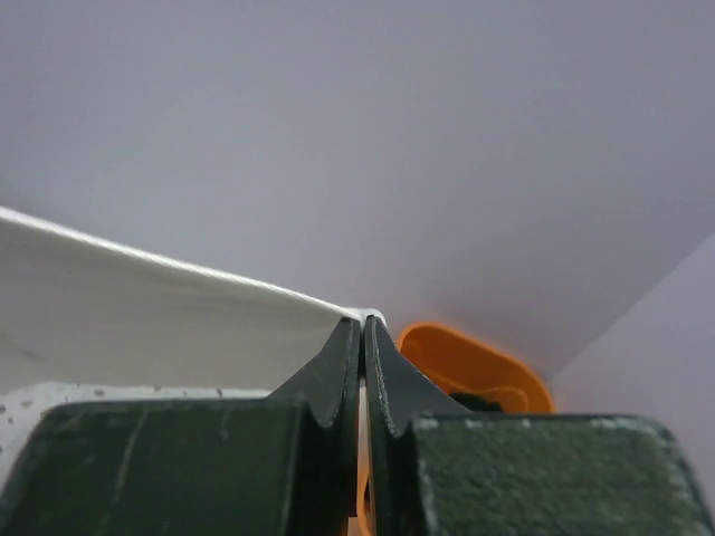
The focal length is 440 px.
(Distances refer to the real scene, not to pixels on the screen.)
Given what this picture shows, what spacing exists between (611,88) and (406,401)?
1.674ft

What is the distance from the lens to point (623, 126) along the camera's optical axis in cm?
48.0

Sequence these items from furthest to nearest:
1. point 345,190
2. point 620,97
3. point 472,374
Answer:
1. point 472,374
2. point 345,190
3. point 620,97

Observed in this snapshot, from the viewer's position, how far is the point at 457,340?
0.724 meters

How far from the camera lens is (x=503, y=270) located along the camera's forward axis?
623 mm

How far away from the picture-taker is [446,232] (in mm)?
608

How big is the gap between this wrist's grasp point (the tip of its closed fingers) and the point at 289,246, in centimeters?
54.6

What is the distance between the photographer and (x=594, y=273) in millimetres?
593

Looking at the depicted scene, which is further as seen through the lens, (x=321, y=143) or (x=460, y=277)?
(x=460, y=277)

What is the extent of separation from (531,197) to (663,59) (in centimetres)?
18.8

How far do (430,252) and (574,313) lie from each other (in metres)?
0.231

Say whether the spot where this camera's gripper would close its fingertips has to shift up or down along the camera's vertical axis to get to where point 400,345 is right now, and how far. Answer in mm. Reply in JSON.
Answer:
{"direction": "down", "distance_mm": 94}

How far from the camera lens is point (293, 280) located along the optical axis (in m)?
0.720

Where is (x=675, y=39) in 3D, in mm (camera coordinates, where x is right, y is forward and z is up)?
(304, 427, 231)

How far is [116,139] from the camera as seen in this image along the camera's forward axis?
2.043ft

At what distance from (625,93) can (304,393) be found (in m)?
0.522

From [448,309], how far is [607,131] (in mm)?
328

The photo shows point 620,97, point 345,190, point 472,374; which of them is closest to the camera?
point 620,97

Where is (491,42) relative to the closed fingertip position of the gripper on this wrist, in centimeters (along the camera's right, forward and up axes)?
(13.3, 31.0, 26.3)

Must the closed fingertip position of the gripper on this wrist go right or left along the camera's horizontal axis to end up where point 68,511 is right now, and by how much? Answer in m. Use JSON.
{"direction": "left", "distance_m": 0.019}

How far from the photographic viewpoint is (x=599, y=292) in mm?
609

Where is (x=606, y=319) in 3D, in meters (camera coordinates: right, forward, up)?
(0.349, 0.635, -0.065)

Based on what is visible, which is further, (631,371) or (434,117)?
(631,371)

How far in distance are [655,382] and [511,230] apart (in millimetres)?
251

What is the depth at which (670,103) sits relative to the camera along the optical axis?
45.7 cm

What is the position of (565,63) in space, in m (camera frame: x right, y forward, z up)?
(0.210, 0.457, 0.223)
